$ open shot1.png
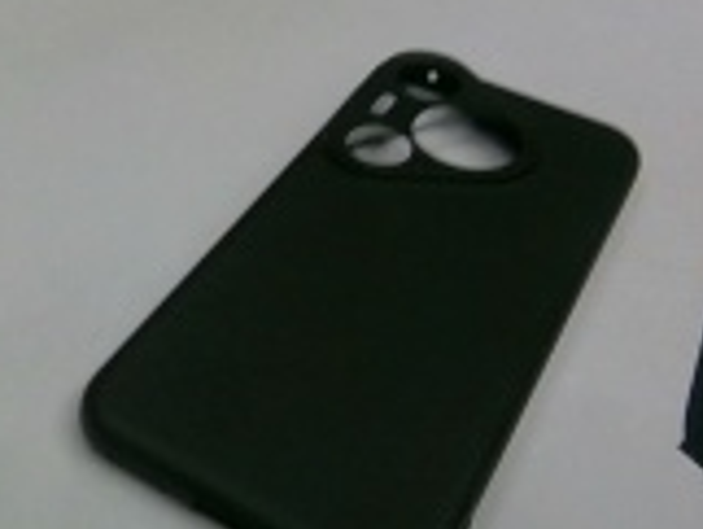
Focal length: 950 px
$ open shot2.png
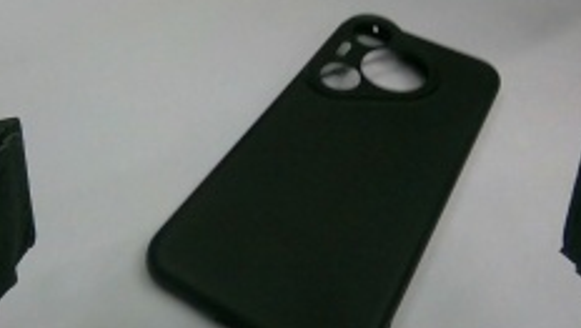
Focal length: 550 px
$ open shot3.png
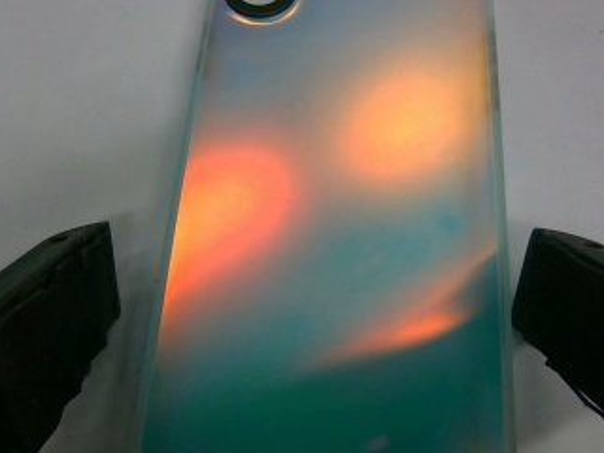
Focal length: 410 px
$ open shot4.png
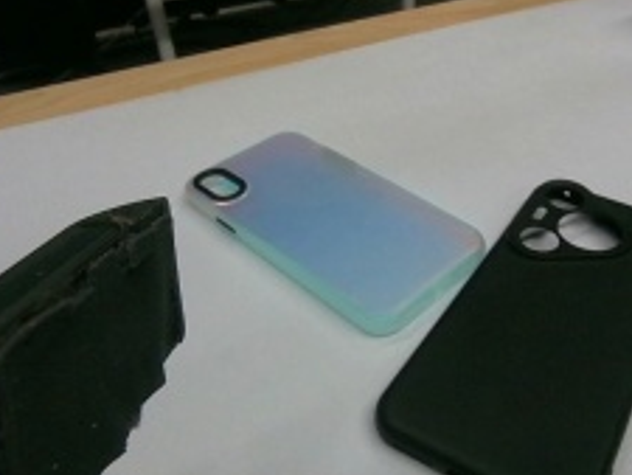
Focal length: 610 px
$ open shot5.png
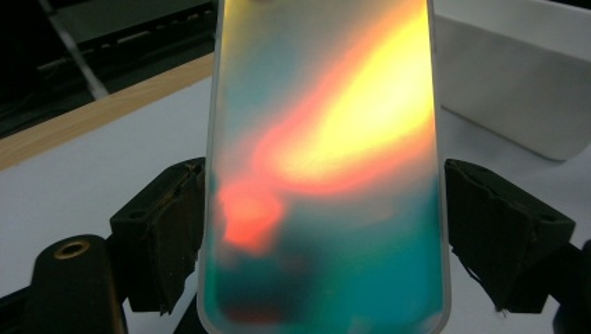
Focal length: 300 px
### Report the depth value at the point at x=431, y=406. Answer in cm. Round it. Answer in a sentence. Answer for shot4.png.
The point at x=431, y=406 lies at roughly 21 cm from the camera.

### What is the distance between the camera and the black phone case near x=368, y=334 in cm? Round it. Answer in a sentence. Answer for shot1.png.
The black phone case near x=368, y=334 has a depth from the camera of 21 cm.

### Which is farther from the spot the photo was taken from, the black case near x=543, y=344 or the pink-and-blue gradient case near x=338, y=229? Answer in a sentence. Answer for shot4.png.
Of the black case near x=543, y=344 and the pink-and-blue gradient case near x=338, y=229, the more remote from the camera is the pink-and-blue gradient case.

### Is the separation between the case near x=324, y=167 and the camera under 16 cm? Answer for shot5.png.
Yep

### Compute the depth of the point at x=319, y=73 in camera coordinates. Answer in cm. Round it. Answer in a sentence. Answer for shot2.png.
The picture puts the point at x=319, y=73 at a depth of 24 cm.

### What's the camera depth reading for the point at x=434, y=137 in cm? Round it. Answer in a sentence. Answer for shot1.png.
Seen from the camera, the point at x=434, y=137 lies at a depth of 27 cm.

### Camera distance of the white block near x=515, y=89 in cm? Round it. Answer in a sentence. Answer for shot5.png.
The z-distance from the camera to the white block near x=515, y=89 is 27 cm.

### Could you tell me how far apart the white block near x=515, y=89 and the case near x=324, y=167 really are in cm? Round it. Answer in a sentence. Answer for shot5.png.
The real-world distance between the white block near x=515, y=89 and the case near x=324, y=167 is approximately 27 cm.

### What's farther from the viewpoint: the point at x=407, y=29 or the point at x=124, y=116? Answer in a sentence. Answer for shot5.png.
Checking the point at x=407, y=29 against the point at x=124, y=116, the farther from the camera turns out to be the point at x=124, y=116.

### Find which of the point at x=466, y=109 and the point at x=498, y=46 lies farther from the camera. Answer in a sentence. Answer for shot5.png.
Between the point at x=466, y=109 and the point at x=498, y=46, the greater distance from the camera belongs to the point at x=466, y=109.

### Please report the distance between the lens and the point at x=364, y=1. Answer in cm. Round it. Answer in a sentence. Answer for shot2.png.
The picture puts the point at x=364, y=1 at a depth of 29 cm.

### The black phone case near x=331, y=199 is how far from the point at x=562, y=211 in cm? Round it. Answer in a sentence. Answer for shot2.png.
The actual distance between the point at x=562, y=211 and the black phone case near x=331, y=199 is close to 9 cm.

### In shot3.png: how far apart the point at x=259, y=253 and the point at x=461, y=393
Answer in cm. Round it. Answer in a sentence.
A straight line from the point at x=259, y=253 to the point at x=461, y=393 would be 5 cm long.

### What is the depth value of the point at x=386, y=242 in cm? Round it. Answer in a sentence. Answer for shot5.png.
Relative to the camera, the point at x=386, y=242 sits at a depth of 8 cm.

